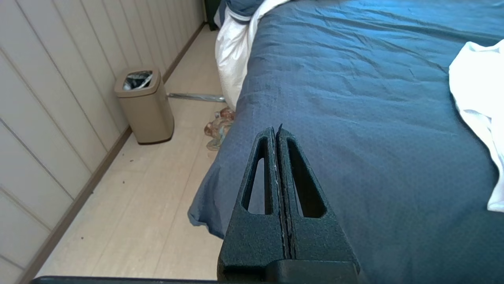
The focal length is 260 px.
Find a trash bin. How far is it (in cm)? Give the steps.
Pixel: (145, 105)
Opposite edges: (133, 68), (155, 143)
Size in pixels = √((155 − 133)² + (143 − 68)²) = 78 px
Real size ≈ 32.6 cm
Depth = focal length × real size ÷ size in pixels = 260 × 32.6 ÷ 78 = 108.7 cm
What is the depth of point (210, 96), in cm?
135.8
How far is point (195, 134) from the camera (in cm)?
117.0
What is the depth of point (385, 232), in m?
0.332
